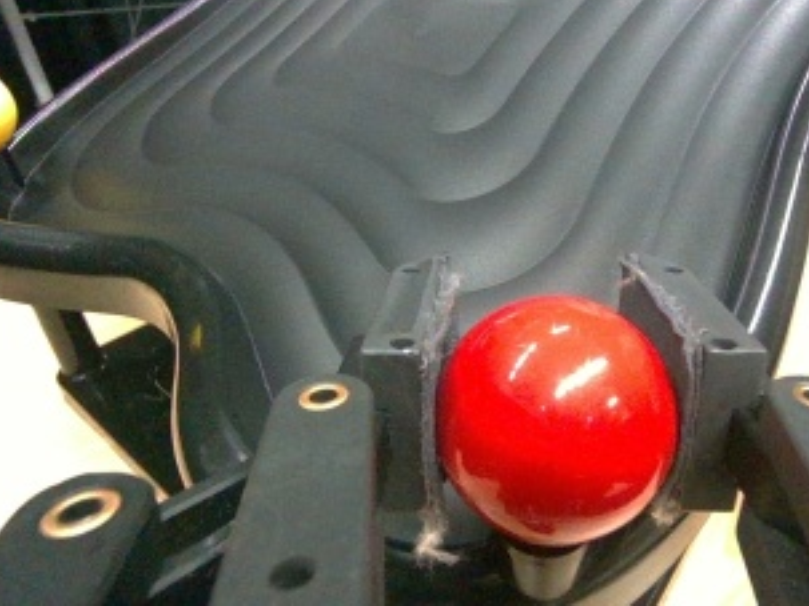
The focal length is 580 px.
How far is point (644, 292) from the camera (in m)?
0.10
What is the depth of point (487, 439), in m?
0.08
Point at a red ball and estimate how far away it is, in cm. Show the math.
Position in the image: (556, 417)
Opposite edges: (558, 297), (558, 545)
Size in the image = 545 - 297 = 248 px
True size: about 3.5 cm
Depth = focal length * true size / size in the image = 580 * 3.5 / 248 = 8.2 cm
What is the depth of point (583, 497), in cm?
7.5
